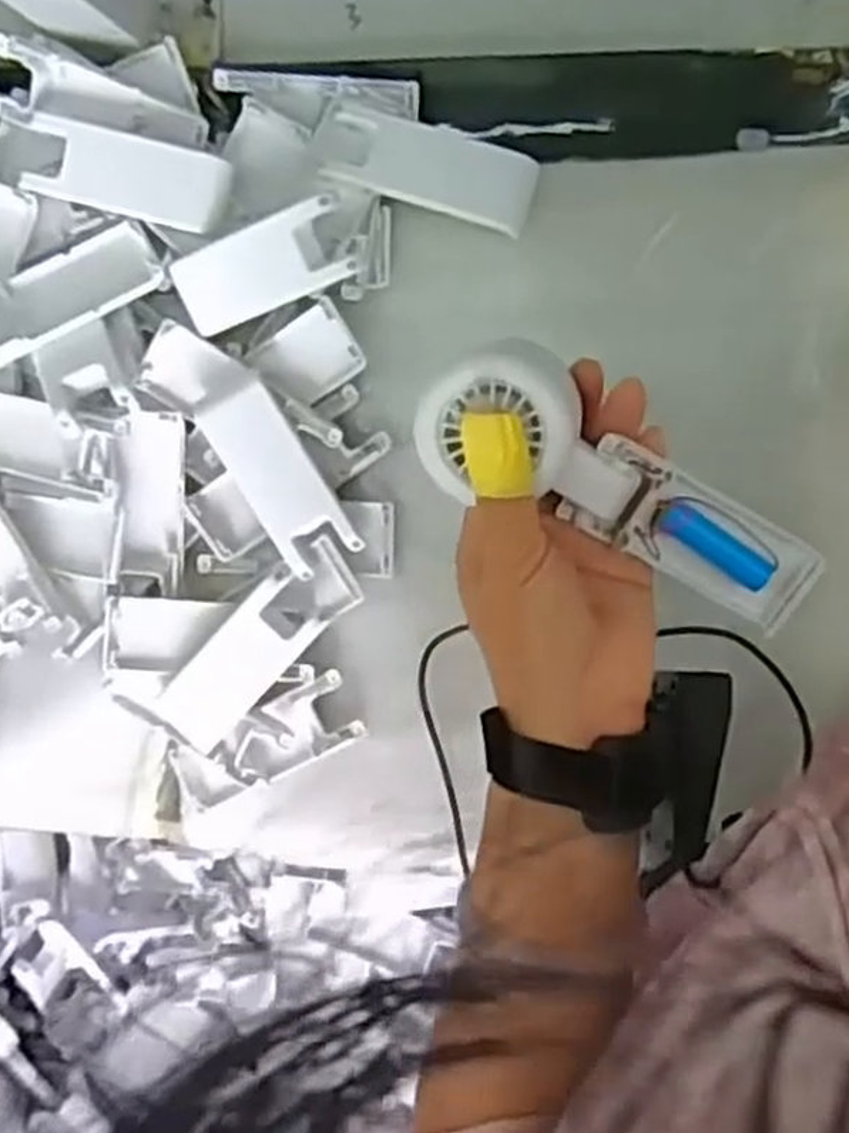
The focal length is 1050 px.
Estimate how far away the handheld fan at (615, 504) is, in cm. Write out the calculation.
Endpoints: (438, 378), (775, 630)
Real span ≈ 16.2 cm
Span in pixels = √((775 - 438)² + (630 - 378)²) = 421 px
Depth = focal length · real span / span in pixels = 1050 · 16.2 / 421 = 40.4 cm
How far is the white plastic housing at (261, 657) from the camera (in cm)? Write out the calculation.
Endpoints: (342, 553), (170, 732)
Real span ≈ 12.8 cm
Span in pixels = √((342 - 170)² + (732 - 553)²) = 248 px
Depth = focal length · real span / span in pixels = 1050 · 12.8 / 248 = 54.2 cm
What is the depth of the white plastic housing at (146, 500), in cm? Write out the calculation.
Endpoints: (143, 409), (143, 589)
Real span ≈ 9.2 cm
Span in pixels = 589 - 409 = 180 px
Depth = focal length · real span / span in pixels = 1050 · 9.2 / 180 = 53.7 cm
